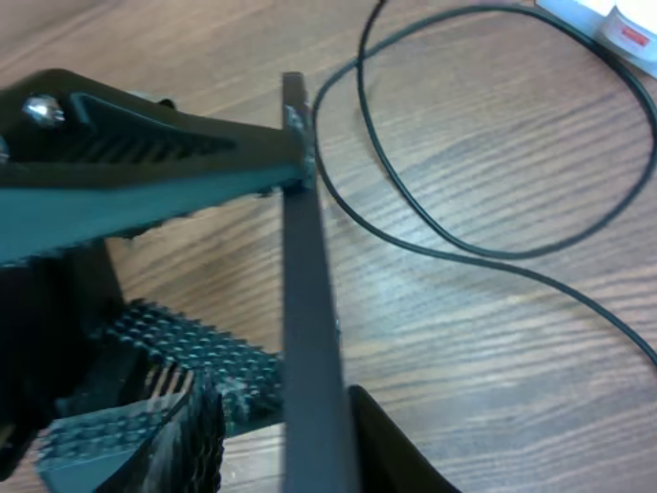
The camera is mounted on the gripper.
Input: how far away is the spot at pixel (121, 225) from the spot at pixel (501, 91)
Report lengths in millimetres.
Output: 336 mm.
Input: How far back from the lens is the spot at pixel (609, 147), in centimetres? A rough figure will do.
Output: 33 cm.
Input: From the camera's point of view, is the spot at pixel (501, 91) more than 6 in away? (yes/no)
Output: Yes.
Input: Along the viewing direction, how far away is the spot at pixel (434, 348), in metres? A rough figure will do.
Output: 0.31 m.
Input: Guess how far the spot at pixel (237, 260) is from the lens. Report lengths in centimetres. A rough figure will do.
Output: 34 cm.
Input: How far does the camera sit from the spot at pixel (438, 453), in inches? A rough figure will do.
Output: 12 in.
